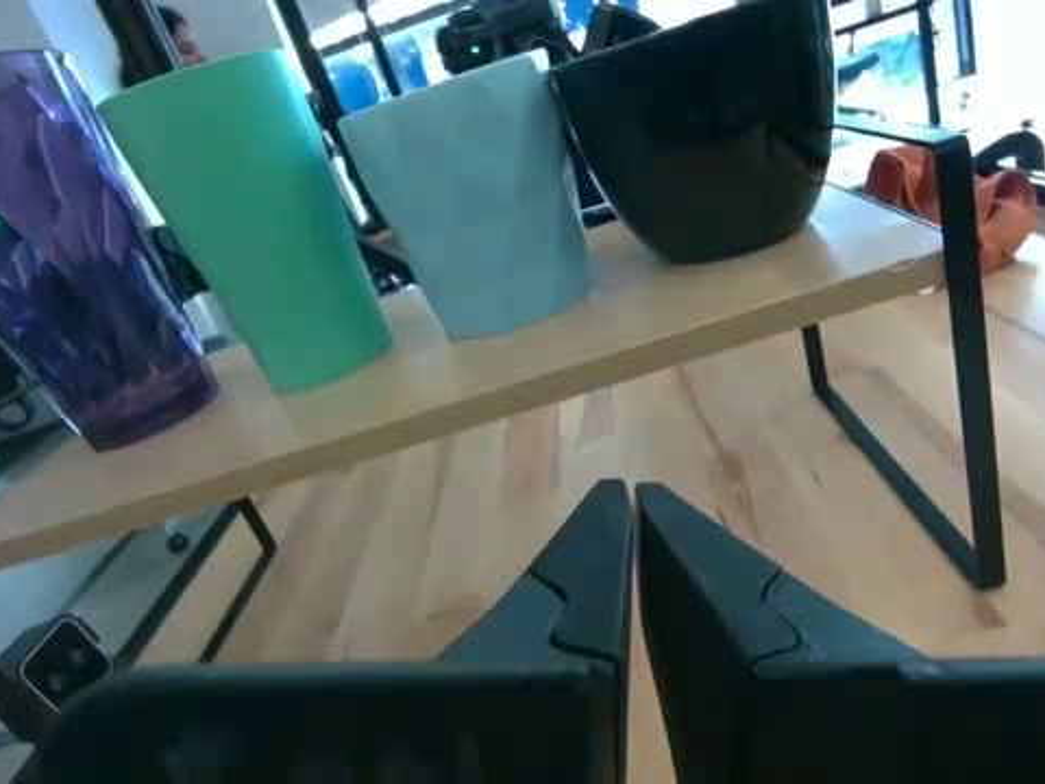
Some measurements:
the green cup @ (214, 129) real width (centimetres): 6
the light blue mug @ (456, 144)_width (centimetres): 7
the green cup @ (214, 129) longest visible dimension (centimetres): 13
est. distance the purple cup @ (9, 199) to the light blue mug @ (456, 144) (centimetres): 19
